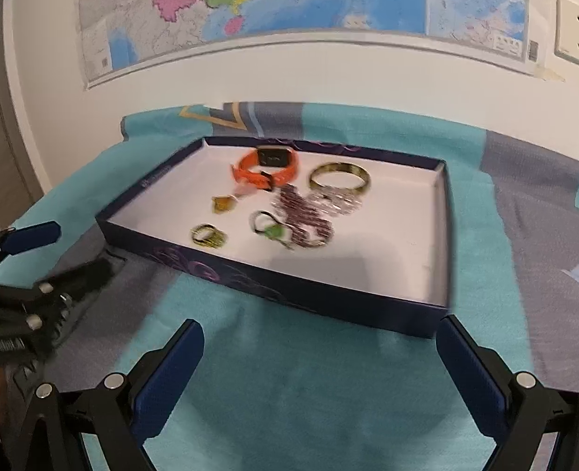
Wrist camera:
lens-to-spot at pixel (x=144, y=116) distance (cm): 50.5
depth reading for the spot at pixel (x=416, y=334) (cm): 14.8
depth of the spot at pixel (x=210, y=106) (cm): 44.4
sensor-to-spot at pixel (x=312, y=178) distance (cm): 28.8
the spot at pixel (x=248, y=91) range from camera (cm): 41.5
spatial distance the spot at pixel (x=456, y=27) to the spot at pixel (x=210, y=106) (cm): 39.7
